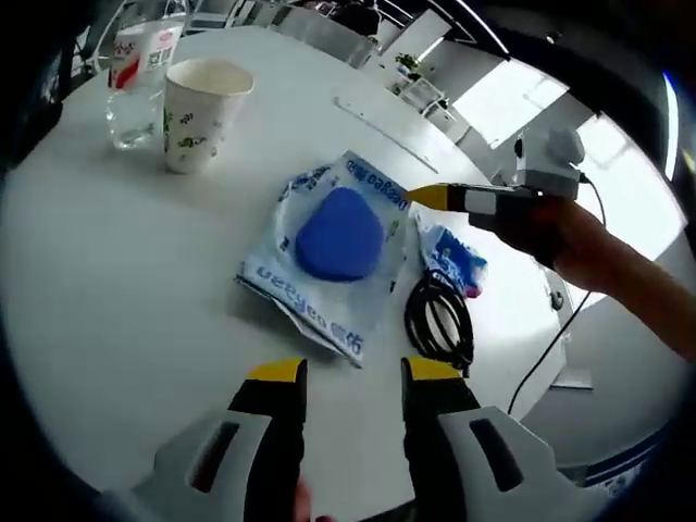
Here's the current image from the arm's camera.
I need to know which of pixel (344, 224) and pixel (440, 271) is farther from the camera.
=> The more distant is pixel (440, 271).
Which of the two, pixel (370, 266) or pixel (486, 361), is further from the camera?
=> Pixel (486, 361) is more distant.
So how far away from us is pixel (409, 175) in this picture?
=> 37.6cm, roughly.
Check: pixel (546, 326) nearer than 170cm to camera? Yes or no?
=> Yes
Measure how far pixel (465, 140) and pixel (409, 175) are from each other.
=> approx 122.5cm
